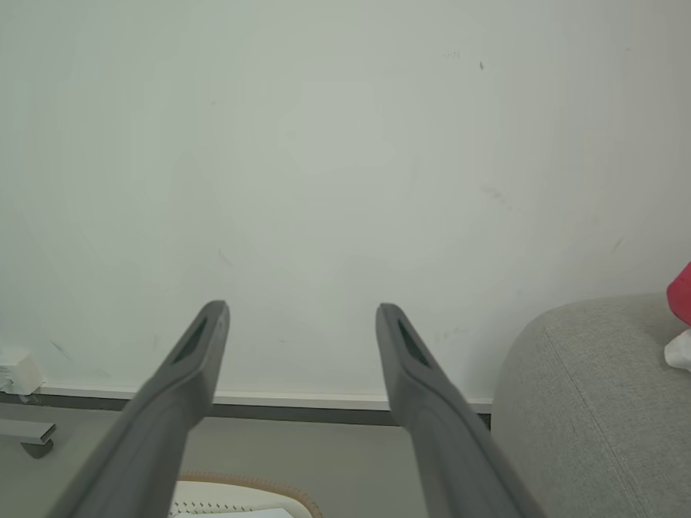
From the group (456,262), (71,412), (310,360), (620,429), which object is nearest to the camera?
(620,429)

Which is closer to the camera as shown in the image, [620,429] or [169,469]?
[169,469]

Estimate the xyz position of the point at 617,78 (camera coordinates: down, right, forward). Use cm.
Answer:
(-21.2, 32.0, 48.0)

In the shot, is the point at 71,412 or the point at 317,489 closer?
the point at 317,489

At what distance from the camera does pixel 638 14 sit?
17.85 inches

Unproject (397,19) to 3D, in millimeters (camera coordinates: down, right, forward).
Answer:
(-292, 62, 484)

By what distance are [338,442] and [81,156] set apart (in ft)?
2.280

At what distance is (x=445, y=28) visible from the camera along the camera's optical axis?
0.483 meters

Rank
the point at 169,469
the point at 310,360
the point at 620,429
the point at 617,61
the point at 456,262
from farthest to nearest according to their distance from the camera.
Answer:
the point at 310,360 → the point at 456,262 → the point at 617,61 → the point at 620,429 → the point at 169,469

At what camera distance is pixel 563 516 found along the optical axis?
0.286m

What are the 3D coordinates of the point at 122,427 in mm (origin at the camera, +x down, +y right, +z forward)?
(31, -41, 62)

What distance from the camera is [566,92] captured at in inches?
19.36

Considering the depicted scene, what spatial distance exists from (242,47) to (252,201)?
0.211m

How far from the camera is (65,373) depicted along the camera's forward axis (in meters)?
0.810

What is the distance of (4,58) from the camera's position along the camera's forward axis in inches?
21.86

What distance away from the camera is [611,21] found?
459mm

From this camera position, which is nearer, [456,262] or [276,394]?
[456,262]

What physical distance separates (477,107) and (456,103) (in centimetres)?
2.6

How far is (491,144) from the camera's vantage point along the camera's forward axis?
1.721ft

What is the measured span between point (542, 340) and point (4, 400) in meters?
1.221

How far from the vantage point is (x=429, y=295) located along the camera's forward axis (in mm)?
619

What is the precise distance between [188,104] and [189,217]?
17.4 cm

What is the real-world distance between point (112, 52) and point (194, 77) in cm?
13.4
